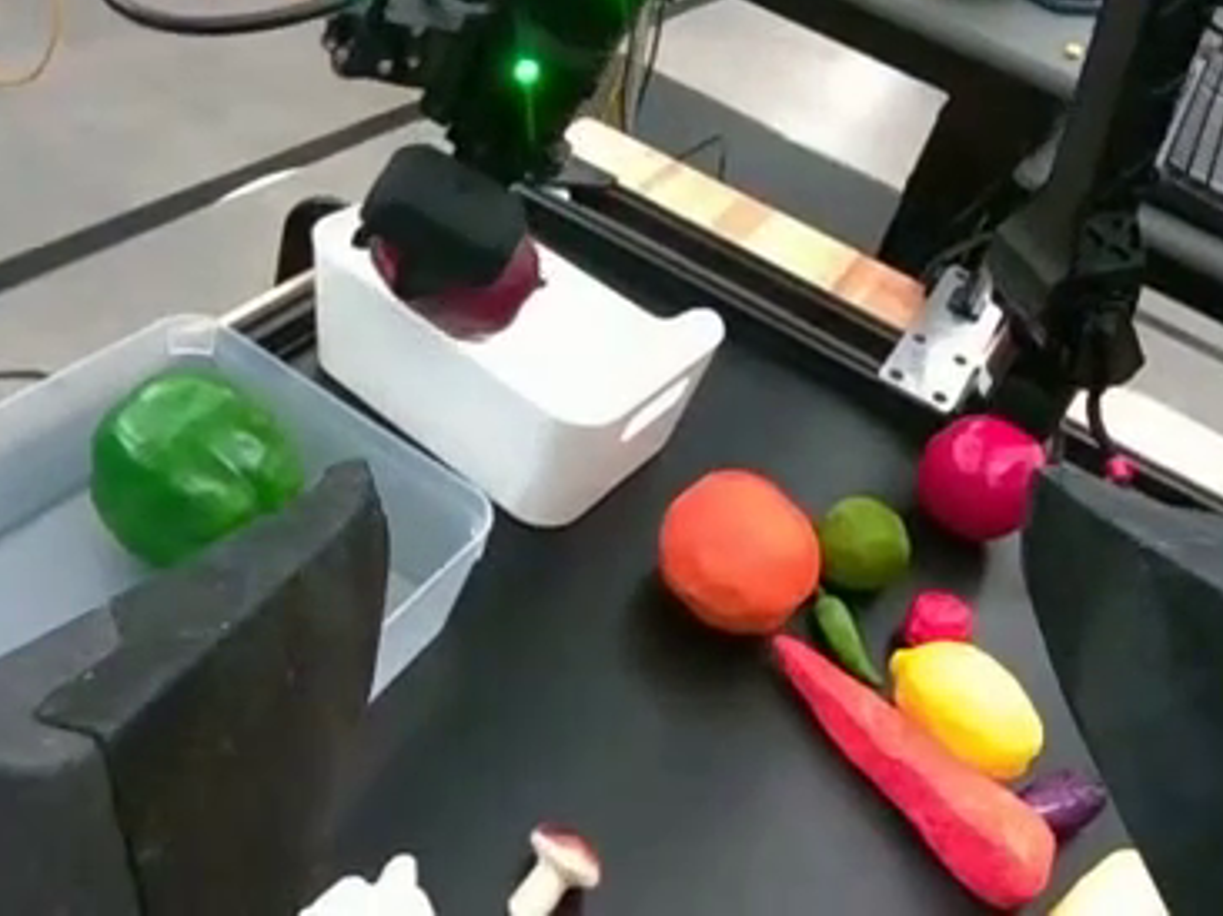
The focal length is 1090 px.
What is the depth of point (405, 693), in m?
0.453
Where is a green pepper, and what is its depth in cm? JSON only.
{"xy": [192, 449], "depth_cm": 43.9}
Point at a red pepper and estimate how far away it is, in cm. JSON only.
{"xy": [994, 844], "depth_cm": 43.1}
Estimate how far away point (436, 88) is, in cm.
45.6
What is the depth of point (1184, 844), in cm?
8.1
